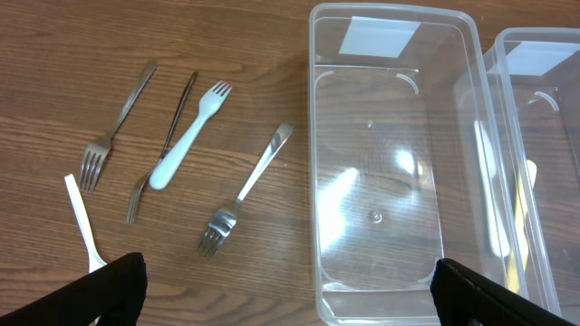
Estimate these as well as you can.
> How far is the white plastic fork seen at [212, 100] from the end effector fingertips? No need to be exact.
Measured at the fingertips, my distance to the white plastic fork seen at [212, 100] is 0.31 m.
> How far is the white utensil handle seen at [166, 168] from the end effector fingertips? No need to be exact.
Measured at the fingertips, my distance to the white utensil handle seen at [166, 168] is 0.29 m.
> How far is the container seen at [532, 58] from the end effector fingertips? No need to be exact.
Measured at the fingertips, my distance to the container seen at [532, 58] is 0.44 m.
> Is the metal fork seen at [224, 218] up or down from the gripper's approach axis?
In the gripper's frame, pointing straight at the metal fork seen at [224, 218] requires the gripper to move down.
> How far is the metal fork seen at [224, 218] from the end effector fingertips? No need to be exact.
Measured at the fingertips, my distance to the metal fork seen at [224, 218] is 0.26 m.
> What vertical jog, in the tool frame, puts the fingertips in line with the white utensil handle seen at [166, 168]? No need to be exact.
In the end effector's frame, the vertical correction needed to align with the white utensil handle seen at [166, 168] is 0.09 m down.
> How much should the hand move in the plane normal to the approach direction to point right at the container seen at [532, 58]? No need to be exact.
To line the gripper up with the container seen at [532, 58] in its own frame, it should move 0.31 m right and 0.03 m up.
